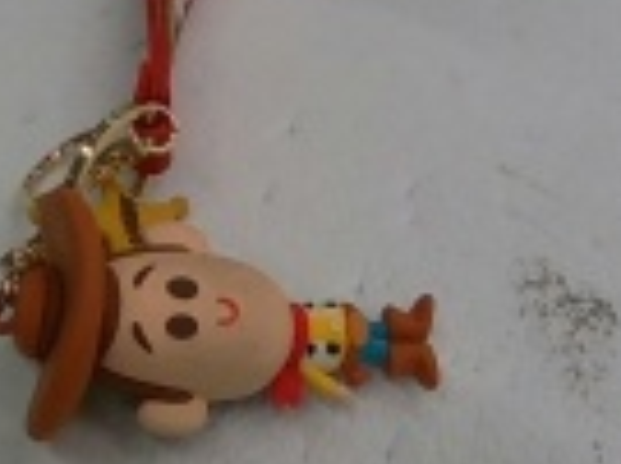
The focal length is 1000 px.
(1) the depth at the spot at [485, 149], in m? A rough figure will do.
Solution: 0.21
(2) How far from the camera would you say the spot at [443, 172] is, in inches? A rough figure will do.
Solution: 8
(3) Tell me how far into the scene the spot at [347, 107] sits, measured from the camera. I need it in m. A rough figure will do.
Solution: 0.22
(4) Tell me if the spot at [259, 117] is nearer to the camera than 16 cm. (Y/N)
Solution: N
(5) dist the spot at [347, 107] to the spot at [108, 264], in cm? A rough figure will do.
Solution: 8
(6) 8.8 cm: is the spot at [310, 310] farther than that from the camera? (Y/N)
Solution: Y
